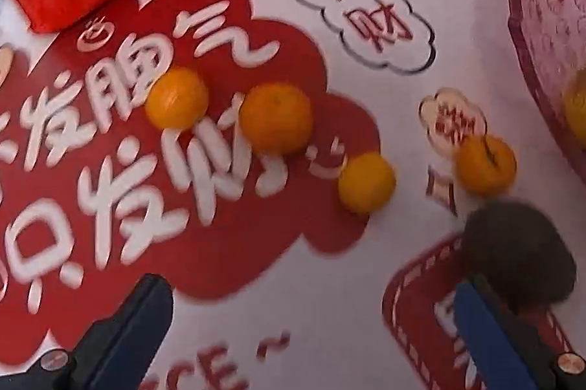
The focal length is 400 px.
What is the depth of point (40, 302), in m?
0.211
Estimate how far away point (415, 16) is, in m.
0.302
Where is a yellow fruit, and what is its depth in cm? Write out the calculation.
Position in the image: (366, 182)
Opposite edges: (339, 196), (393, 171)
Size in pixels = √((393 - 339)² + (196 - 171)²) = 60 px
Actual size ≈ 3.4 cm
Distance from the camera = focal length × actual size / size in pixels = 400 × 3.4 / 60 = 22.7 cm
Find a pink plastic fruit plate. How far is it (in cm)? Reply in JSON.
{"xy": [571, 10], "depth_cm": 27.2}
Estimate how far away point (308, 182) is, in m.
0.247
